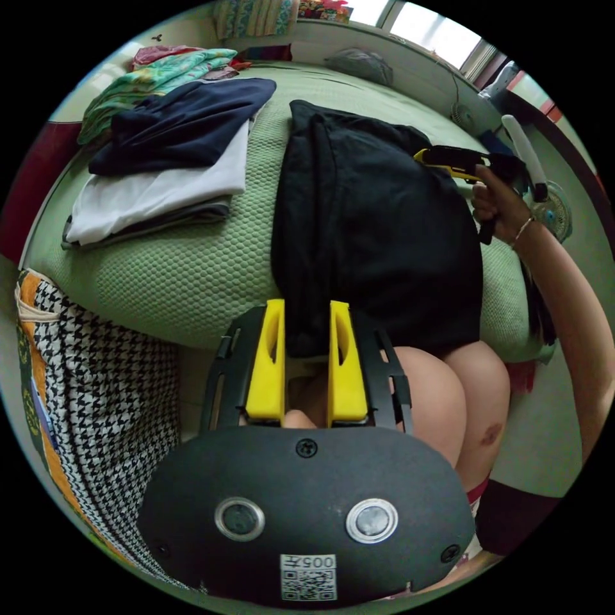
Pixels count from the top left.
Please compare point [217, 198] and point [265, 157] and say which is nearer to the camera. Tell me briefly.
point [217, 198]
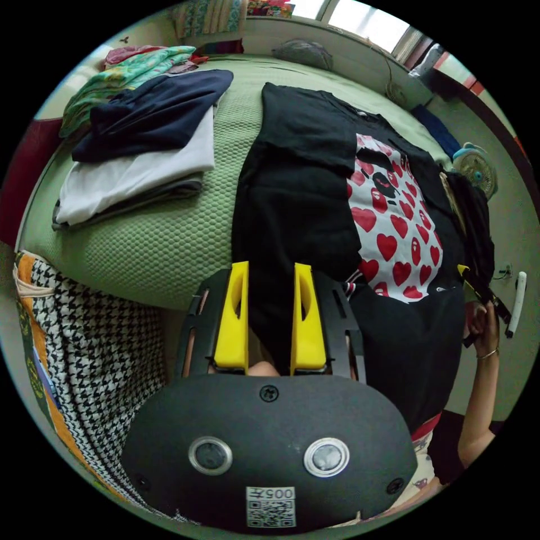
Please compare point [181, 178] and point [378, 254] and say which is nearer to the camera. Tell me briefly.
point [181, 178]
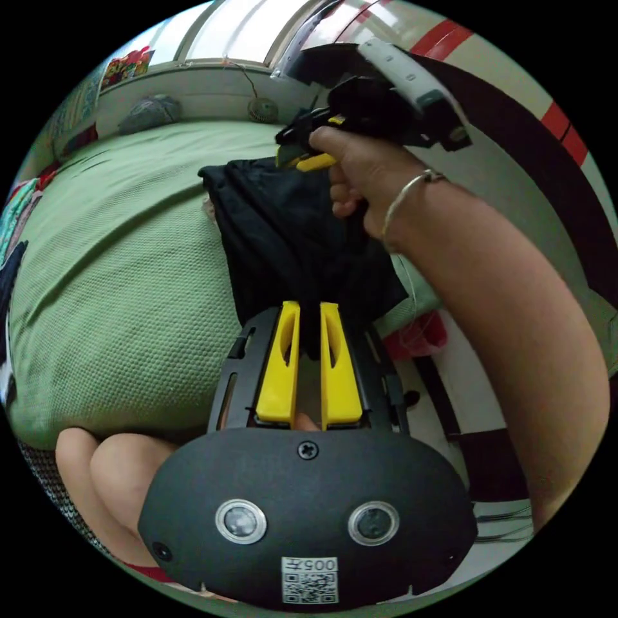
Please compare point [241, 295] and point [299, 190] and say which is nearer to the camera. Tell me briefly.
point [241, 295]
